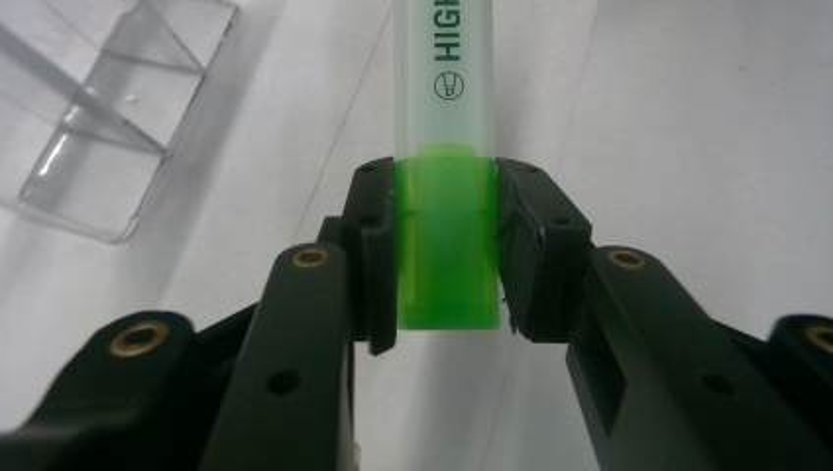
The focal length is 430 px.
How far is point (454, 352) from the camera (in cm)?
15.3
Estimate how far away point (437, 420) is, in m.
0.147
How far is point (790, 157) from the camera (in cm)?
16.6
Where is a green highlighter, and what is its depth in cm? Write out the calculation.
Location: (446, 191)
Opposite edges: (397, 165), (493, 163)
Size in the image = sqrt((493 - 397)**2 + (165 - 163)**2) = 96 px
Actual size ~ 2.1 cm
Distance = focal length * actual size / size in the image = 430 * 2.1 / 96 = 9.4 cm
